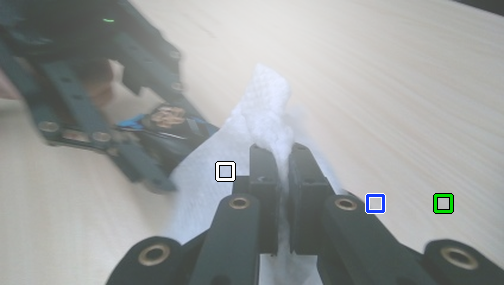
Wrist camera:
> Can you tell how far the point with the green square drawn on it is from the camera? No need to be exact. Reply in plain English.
0.18 m.
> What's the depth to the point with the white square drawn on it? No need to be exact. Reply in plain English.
Close to 0.11 m.
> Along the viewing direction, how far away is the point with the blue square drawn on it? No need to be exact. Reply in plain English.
The point with the blue square drawn on it sits about 0.18 m away.
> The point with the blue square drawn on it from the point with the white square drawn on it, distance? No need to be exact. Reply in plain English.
approx 0.12 m
